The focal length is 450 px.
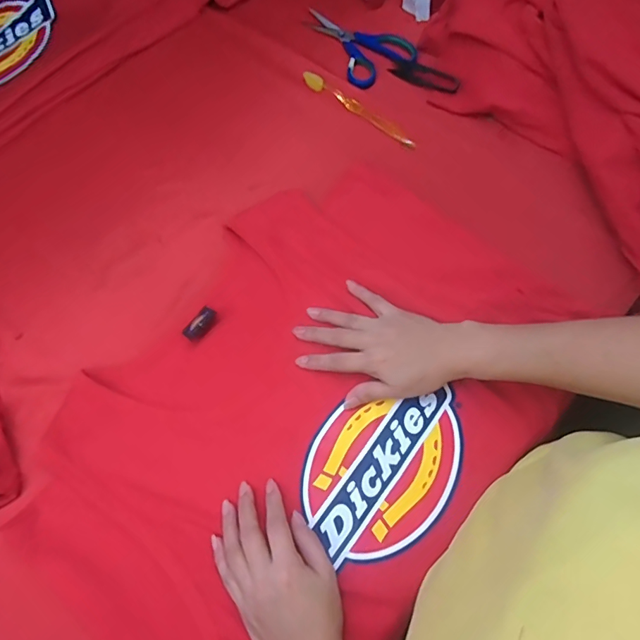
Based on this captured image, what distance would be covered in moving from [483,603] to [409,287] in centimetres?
29.4

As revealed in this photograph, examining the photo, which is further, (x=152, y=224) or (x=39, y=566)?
(x=152, y=224)

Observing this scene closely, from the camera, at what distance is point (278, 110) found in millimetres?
594

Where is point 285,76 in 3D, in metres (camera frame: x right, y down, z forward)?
(-0.047, -0.335, 0.614)

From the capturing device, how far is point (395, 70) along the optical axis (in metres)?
0.60

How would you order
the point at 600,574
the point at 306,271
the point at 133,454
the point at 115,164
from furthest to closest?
the point at 115,164 > the point at 306,271 > the point at 133,454 > the point at 600,574

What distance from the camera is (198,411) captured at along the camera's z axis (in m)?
0.45

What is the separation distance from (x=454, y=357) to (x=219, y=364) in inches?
9.30

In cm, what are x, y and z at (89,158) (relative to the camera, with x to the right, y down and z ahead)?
(-29.8, -20.8, 57.8)

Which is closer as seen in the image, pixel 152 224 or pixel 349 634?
pixel 349 634

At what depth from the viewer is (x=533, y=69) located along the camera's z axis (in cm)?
53.2

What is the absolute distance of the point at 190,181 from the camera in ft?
1.84

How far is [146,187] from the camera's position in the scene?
1.844 feet

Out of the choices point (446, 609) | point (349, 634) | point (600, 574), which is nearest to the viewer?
point (600, 574)

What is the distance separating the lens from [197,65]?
628 mm

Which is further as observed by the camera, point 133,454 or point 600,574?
point 133,454

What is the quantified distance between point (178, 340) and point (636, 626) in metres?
0.42

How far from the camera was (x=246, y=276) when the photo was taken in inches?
19.50

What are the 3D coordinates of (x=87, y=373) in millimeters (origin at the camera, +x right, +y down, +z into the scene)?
(-243, 56, 466)

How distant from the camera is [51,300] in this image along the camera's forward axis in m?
0.51

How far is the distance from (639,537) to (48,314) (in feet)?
1.81

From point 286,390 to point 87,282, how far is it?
0.27 meters

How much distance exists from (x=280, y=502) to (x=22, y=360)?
1.039 ft
